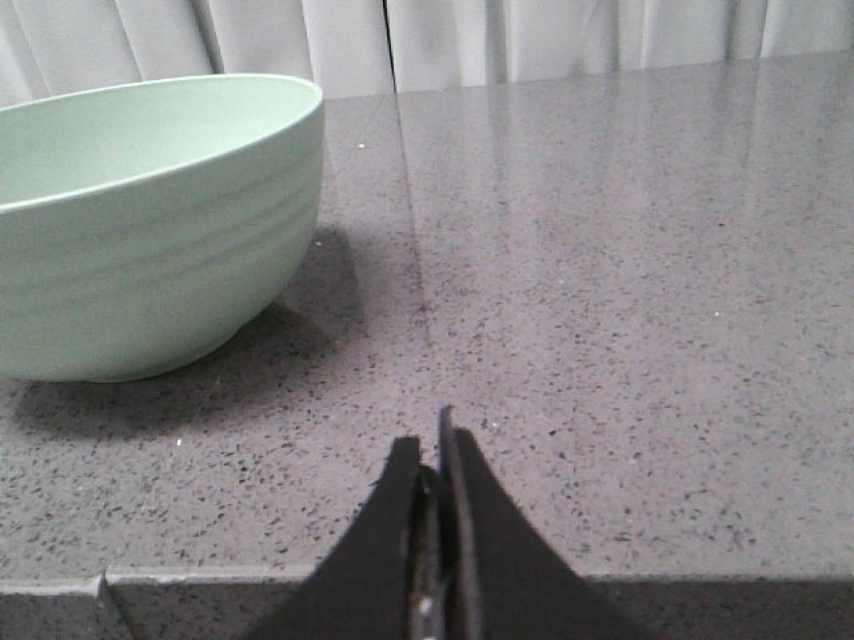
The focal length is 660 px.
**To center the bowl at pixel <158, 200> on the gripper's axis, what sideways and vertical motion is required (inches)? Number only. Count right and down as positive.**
-3, -1

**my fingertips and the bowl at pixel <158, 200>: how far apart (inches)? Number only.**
5

